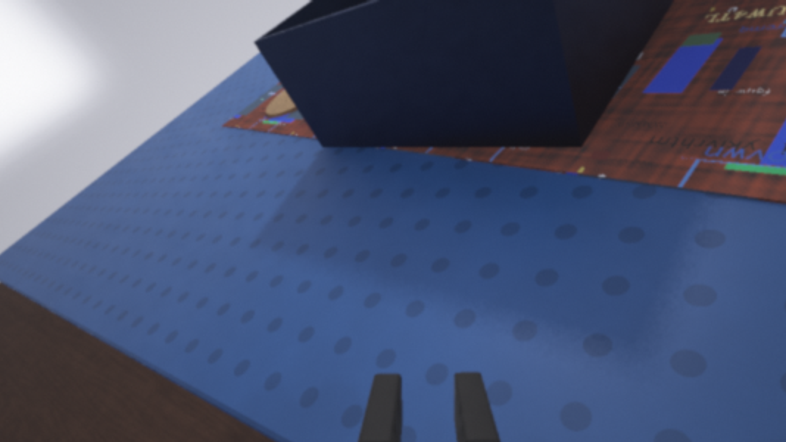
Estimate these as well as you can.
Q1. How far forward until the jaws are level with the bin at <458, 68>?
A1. 139 millimetres

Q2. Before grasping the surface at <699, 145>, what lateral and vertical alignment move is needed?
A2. Right by 117 millimetres, up by 67 millimetres

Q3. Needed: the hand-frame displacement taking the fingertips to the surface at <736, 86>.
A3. Right by 145 millimetres, up by 95 millimetres, forward by 113 millimetres

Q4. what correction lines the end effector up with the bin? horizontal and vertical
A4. Right by 17 millimetres, up by 109 millimetres

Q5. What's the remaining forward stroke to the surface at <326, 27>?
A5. 177 millimetres

